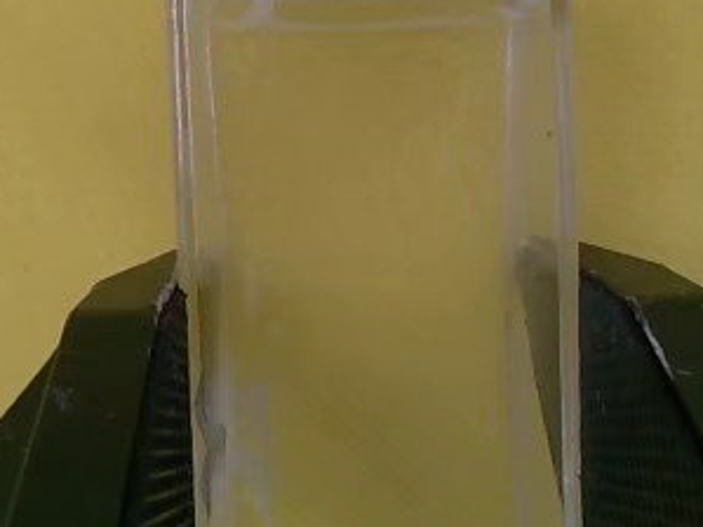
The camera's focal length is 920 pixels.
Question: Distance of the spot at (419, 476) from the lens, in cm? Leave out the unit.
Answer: 10

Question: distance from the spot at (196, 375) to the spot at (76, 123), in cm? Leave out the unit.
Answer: 3

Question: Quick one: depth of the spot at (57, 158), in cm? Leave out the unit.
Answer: 11

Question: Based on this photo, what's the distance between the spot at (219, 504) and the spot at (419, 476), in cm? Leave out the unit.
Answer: 2

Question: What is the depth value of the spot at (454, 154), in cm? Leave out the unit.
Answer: 10

